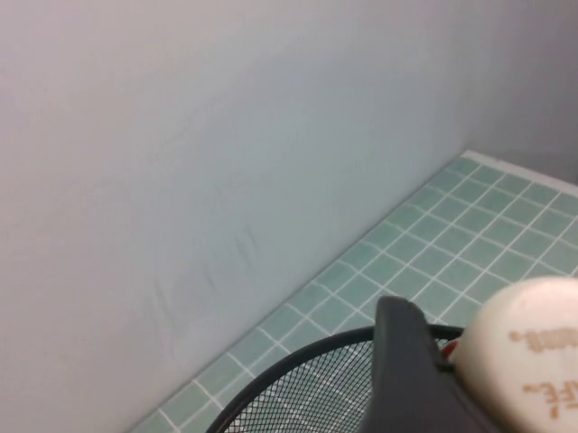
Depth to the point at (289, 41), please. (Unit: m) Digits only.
0.540
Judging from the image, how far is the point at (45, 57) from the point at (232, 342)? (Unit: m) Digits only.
0.398
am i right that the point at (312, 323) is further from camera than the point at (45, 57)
Yes.
